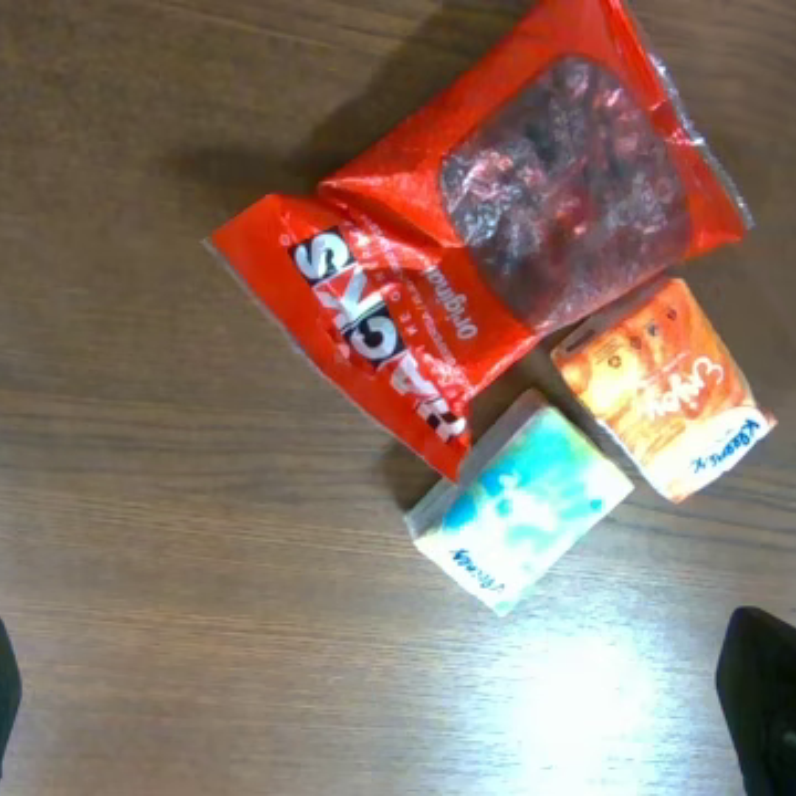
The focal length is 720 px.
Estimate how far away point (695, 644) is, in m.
0.33
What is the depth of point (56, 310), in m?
0.26
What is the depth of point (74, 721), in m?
0.31
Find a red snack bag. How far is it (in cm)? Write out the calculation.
Pixel: (545, 186)
Endpoints: (320, 367), (665, 77)
Apparent size = √((665 − 320)² + (367 − 77)²) = 451 px
Actual size ≈ 15.0 cm
Distance from the camera = focal length × actual size / apparent size = 720 × 15.0 / 451 = 23.9 cm
